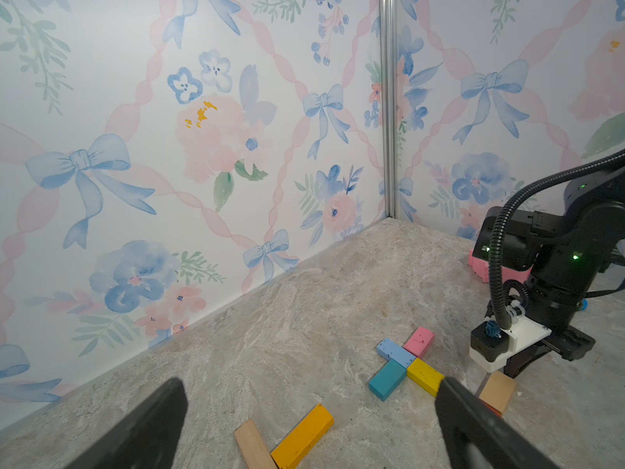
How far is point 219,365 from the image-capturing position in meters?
0.493

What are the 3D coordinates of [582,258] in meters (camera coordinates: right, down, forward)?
(0.299, 0.024, 0.290)

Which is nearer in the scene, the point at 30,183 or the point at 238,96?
the point at 30,183

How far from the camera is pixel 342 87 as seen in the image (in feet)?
2.484

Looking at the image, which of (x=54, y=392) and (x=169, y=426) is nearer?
(x=169, y=426)

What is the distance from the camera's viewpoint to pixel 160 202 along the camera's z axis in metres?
0.547

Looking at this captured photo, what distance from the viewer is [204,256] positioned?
2.039 feet

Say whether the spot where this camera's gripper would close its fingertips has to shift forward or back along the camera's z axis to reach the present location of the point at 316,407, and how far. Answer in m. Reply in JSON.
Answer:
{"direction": "forward", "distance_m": 0.288}

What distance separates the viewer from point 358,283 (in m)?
0.642

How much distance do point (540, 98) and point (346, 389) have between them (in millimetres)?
680

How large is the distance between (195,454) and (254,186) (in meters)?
0.502

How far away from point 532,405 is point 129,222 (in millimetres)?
727

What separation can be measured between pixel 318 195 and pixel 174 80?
433mm

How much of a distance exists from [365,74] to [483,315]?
684 mm

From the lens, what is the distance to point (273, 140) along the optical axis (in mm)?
669

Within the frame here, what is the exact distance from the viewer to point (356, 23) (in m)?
0.731

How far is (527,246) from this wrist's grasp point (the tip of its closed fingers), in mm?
353

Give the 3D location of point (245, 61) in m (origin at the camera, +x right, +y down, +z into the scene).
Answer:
(-0.148, -0.359, 0.587)

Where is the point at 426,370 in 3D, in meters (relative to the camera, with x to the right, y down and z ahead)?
(0.177, 0.199, 0.406)

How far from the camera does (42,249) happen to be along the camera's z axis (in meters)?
0.451

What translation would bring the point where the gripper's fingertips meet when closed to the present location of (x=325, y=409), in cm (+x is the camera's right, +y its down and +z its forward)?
(1.8, 18.7, 28.3)

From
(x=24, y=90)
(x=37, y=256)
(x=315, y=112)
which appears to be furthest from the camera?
(x=315, y=112)

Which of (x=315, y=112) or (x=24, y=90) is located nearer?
(x=24, y=90)

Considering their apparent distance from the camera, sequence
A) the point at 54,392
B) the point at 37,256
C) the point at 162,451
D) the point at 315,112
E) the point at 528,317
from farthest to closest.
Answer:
the point at 315,112 → the point at 54,392 → the point at 37,256 → the point at 528,317 → the point at 162,451

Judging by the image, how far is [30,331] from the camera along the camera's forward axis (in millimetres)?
462

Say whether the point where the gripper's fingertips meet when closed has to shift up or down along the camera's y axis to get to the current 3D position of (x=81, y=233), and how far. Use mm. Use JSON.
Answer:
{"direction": "up", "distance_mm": 53}

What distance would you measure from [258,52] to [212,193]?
0.314 m
